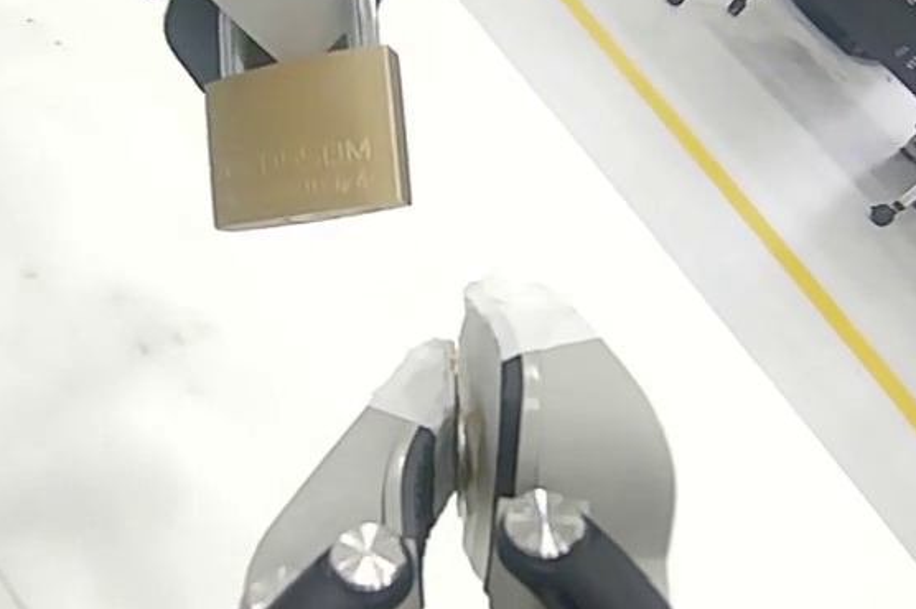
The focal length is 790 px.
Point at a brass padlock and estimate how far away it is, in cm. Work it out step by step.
Pixel: (308, 139)
Opposite edges: (216, 80), (397, 64)
Span in pixels = √((397 − 216)² + (80 − 64)²) = 182 px
Physical span ≈ 4.5 cm
Distance from the camera = focal length × physical span ÷ span in pixels = 790 × 4.5 ÷ 182 = 19.5 cm
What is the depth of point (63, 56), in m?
0.450
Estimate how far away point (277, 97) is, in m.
0.187
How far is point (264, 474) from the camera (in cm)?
35.5
